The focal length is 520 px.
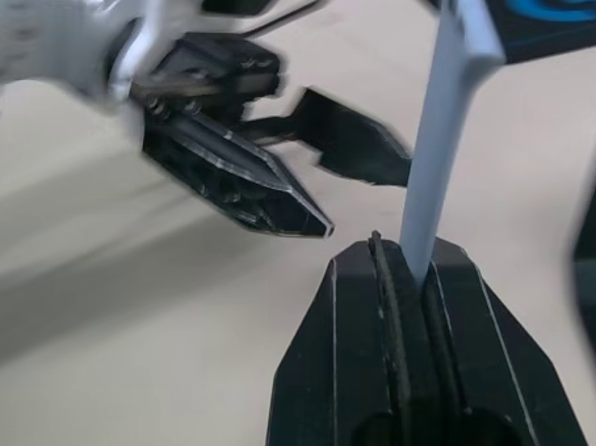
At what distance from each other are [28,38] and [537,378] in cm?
25.3

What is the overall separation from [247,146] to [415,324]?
141mm

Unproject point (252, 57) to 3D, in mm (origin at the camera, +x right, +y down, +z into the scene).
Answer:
(-22, -80, 248)

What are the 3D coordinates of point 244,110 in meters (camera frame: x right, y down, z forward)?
(-0.026, -0.056, 0.260)

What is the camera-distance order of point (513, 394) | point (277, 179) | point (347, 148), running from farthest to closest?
point (347, 148) → point (277, 179) → point (513, 394)

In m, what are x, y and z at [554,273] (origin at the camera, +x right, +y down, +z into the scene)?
(0.139, 0.028, 0.270)

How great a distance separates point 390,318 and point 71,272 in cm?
30.4

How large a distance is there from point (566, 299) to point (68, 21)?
278mm

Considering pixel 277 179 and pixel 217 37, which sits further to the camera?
pixel 217 37

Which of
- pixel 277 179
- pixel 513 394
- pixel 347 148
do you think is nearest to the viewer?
pixel 513 394

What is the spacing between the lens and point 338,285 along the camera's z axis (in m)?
0.07

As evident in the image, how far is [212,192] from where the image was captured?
0.663 ft

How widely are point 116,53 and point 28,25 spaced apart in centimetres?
3.8

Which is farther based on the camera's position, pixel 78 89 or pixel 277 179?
pixel 78 89

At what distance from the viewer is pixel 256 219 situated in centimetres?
19.0

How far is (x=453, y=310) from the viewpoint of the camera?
67mm

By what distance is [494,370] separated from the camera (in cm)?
6.0

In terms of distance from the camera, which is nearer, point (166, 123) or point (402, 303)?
point (402, 303)

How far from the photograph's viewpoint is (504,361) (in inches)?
2.42

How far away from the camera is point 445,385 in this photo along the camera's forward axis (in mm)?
60

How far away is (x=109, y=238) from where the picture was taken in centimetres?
34.7

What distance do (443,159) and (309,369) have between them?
0.102 feet

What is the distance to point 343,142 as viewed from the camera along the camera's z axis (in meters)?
0.25
